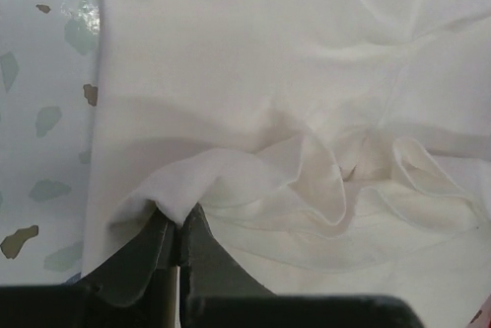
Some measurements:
- What is the forward (approach-axis) distance from the jaw tips to the white fabric at x=296, y=52, in centimeters? No need to be exact. Reply in plain English.
- About 9 cm along the axis.
- How far do I shift left or right to line up with the white fabric at x=296, y=52, in centimeters? No need to be exact. Reply in plain English.
- Around 6 cm to the right.
